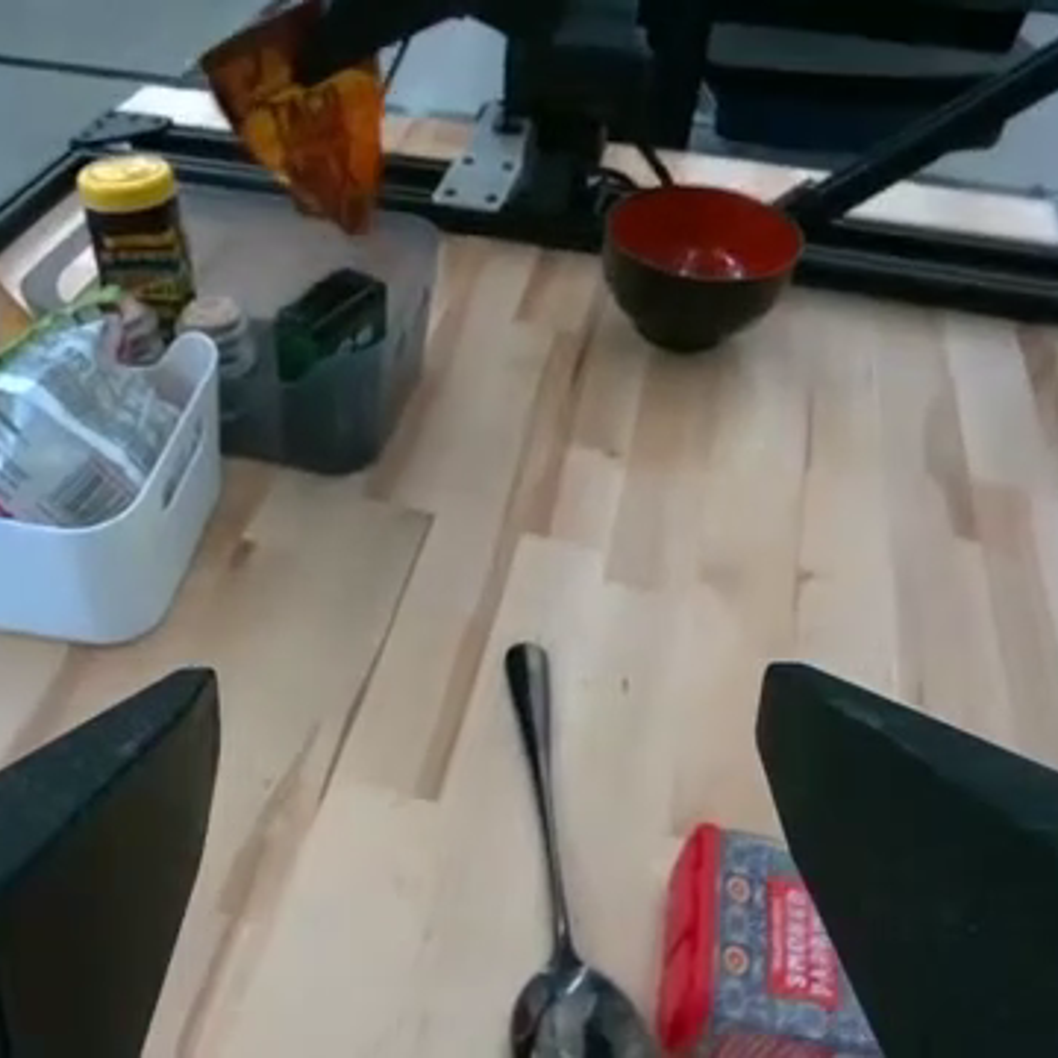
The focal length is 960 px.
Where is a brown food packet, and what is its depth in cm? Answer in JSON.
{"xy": [310, 127], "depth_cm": 42.3}
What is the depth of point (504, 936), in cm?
33.8
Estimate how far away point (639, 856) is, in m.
0.358
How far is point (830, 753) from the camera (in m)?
0.091
